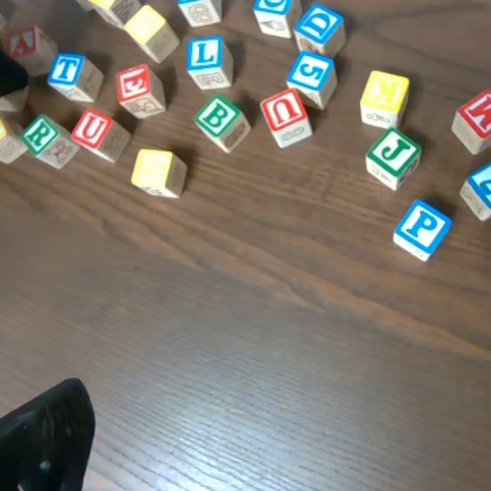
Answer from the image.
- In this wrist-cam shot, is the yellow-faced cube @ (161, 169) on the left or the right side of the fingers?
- left
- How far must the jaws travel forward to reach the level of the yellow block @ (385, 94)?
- around 27.9 centimeters
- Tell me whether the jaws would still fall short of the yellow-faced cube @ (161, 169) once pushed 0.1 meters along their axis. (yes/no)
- yes
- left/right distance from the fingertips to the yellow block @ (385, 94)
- right by 6.0 centimeters
